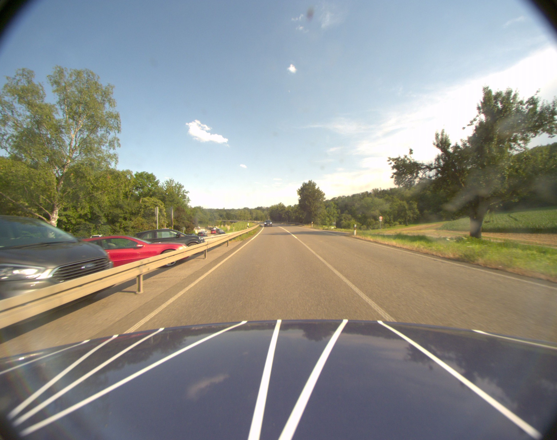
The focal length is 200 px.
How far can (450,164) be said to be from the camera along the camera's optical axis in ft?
53.9

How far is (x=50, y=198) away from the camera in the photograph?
606 inches

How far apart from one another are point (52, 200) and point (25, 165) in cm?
373

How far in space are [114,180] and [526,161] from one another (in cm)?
3446

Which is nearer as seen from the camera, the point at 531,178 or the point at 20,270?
the point at 20,270

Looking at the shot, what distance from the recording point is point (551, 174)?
41.3ft

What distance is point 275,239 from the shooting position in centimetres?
1624

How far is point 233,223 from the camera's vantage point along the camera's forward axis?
7799cm

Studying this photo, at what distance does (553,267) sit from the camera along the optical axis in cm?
764

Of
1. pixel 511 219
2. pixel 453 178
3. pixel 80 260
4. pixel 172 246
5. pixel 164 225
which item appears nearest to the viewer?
pixel 80 260

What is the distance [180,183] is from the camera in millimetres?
73637

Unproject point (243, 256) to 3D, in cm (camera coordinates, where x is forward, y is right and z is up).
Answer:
(931, -173, -163)

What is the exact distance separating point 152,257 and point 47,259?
382 centimetres

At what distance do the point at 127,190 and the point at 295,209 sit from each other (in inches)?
2482

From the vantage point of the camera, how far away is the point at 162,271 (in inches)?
201

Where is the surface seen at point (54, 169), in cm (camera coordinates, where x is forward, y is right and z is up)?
(1489, -1712, 402)

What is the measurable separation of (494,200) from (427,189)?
4.25 metres

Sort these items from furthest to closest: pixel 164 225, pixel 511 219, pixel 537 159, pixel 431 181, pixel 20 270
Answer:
1. pixel 511 219
2. pixel 164 225
3. pixel 431 181
4. pixel 537 159
5. pixel 20 270

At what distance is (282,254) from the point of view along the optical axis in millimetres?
9375

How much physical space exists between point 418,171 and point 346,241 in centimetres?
1042

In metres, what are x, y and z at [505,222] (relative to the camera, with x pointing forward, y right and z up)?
(50.73, 58.67, -0.19)

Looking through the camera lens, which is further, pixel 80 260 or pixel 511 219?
pixel 511 219

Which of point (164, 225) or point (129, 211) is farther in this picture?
point (129, 211)
